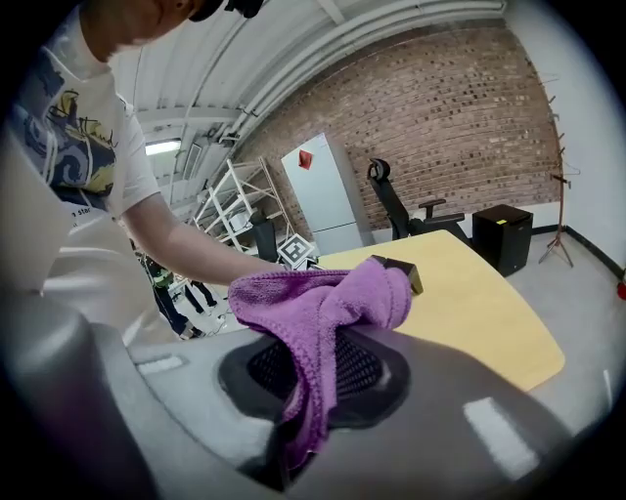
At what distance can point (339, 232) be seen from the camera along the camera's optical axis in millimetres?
1260

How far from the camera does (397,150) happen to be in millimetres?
1132

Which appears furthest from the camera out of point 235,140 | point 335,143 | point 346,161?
point 235,140

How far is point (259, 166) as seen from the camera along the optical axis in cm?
187.5

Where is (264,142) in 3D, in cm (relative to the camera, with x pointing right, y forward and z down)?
(-70.4, 174.7, -147.8)

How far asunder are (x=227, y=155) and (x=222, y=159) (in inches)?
7.79

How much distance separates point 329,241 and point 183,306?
10.907 ft

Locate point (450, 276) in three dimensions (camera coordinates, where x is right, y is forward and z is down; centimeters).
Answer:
(33.0, 28.4, 7.1)

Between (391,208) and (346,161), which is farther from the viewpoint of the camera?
(346,161)

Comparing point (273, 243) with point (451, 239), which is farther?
point (273, 243)

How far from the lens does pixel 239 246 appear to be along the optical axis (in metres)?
2.31

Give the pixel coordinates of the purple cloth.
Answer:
(323, 298)

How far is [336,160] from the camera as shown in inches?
41.07

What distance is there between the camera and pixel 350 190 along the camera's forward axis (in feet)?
3.92

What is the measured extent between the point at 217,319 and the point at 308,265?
2.09 m

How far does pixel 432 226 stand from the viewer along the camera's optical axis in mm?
640

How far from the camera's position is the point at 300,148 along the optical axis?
1053 mm

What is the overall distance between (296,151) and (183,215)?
495.4cm
